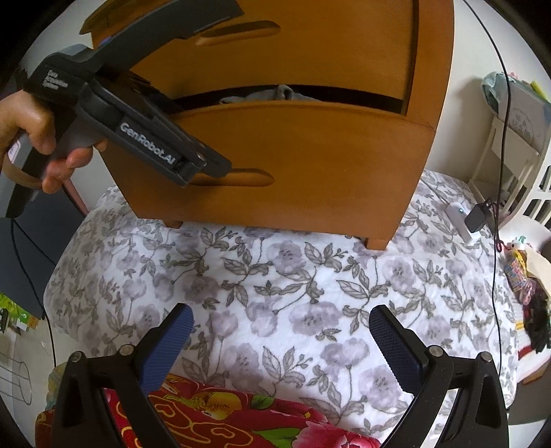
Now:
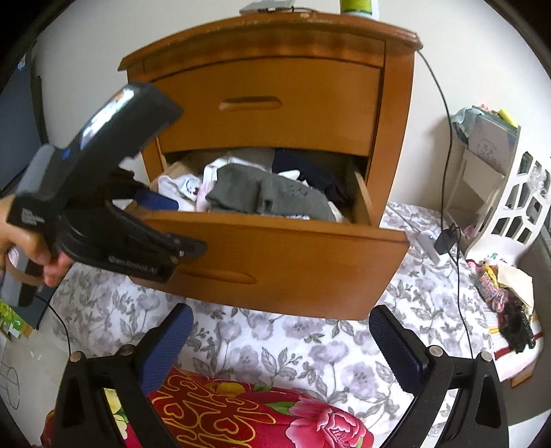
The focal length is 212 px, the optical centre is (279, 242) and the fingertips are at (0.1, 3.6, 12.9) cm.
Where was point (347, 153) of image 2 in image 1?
[373, 93]
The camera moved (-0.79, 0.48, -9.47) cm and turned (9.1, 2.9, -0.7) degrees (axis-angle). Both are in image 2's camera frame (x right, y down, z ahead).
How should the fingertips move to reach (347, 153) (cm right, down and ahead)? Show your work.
Match in image 1: (373, 93)
Lens distortion: too large to triangulate
Depth ≈ 30.1 cm
Right of the camera ≈ 10.7 cm
Down from the camera ≈ -14.0 cm
From the fingertips = (right, down, depth) − fingertips = (10.7, -14.0, 30.1) − (0.1, 3.6, 12.9) = (10.6, -17.6, 17.2) cm
Between the fingers? no
